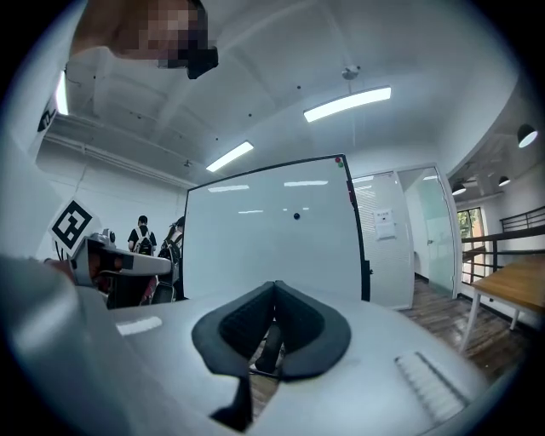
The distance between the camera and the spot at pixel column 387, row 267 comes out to 166 cm.
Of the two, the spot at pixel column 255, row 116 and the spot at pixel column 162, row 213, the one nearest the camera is the spot at pixel column 255, row 116.
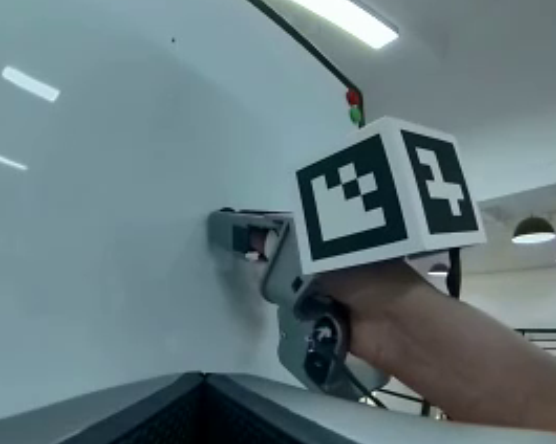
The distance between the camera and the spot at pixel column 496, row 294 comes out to 473 cm.
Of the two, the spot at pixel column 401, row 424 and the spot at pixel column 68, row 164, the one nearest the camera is the spot at pixel column 401, row 424.
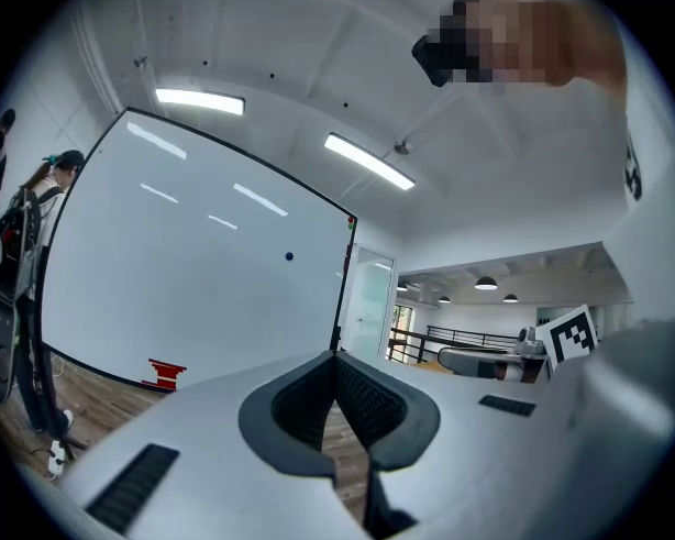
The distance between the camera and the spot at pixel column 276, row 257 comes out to 59 cm.
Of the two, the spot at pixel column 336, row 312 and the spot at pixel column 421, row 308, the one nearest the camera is the spot at pixel column 336, row 312.
